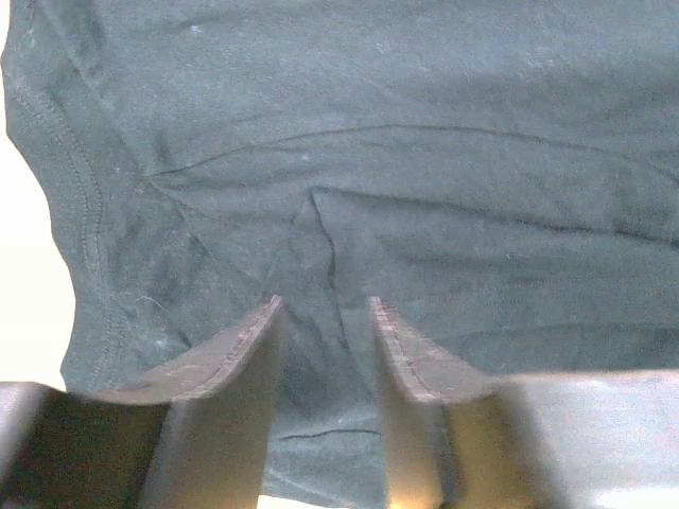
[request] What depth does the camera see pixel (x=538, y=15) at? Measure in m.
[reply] 0.176 m.
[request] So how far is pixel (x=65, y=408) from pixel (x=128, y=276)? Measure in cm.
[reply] 16.3 cm.
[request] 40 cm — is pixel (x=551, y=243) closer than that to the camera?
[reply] Yes.
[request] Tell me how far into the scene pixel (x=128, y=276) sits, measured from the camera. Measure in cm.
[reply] 21.1 cm.
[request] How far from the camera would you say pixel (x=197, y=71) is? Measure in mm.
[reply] 187 mm.
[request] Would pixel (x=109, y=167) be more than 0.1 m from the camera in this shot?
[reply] Yes.
